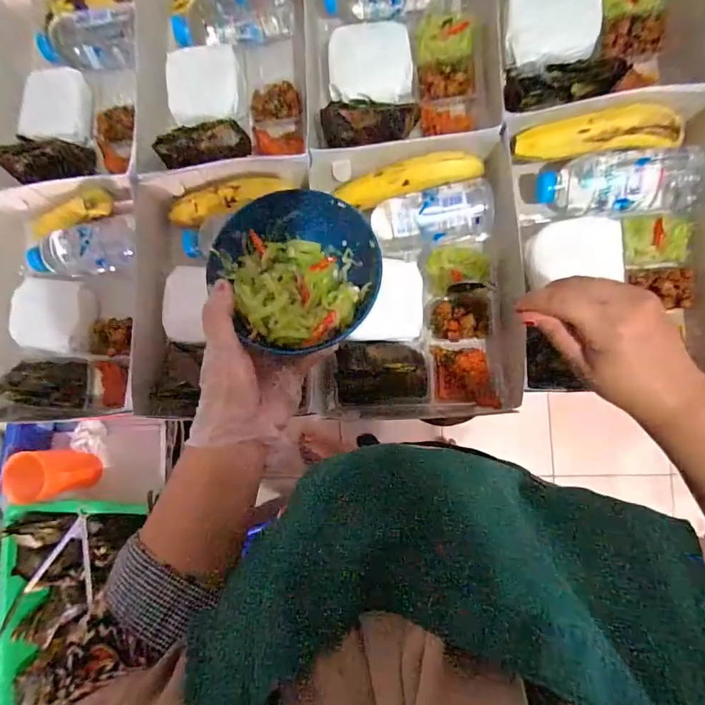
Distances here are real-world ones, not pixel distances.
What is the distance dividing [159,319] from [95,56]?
0.379 metres

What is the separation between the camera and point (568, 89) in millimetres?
456

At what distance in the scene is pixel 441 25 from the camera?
51.2 cm

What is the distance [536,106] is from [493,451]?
0.985m

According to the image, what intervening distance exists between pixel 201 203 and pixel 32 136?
0.743ft

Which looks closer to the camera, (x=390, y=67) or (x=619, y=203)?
(x=619, y=203)

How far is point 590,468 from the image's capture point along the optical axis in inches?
44.61

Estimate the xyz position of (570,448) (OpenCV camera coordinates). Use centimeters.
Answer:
(59.1, 26.4, 116.8)

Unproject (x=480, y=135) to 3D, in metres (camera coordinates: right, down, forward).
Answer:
(0.132, -0.223, 0.464)

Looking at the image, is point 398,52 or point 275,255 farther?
point 398,52

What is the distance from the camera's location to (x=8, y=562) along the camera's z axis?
0.661 metres

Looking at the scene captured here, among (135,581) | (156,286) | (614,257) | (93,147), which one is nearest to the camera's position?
(135,581)

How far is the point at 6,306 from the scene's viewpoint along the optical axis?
0.518 metres

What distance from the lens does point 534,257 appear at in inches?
18.46

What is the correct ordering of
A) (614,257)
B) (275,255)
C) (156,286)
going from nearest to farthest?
(275,255), (614,257), (156,286)

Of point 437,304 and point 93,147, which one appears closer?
point 437,304

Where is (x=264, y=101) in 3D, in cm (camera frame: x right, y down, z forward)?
(-10.8, -30.3, 53.8)

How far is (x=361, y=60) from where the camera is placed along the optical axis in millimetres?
514

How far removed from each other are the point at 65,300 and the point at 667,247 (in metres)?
0.681

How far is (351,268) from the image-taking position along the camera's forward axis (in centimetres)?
38.4

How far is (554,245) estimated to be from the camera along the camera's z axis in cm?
46.7

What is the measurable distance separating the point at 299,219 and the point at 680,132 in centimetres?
39.9

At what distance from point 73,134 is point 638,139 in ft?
2.111
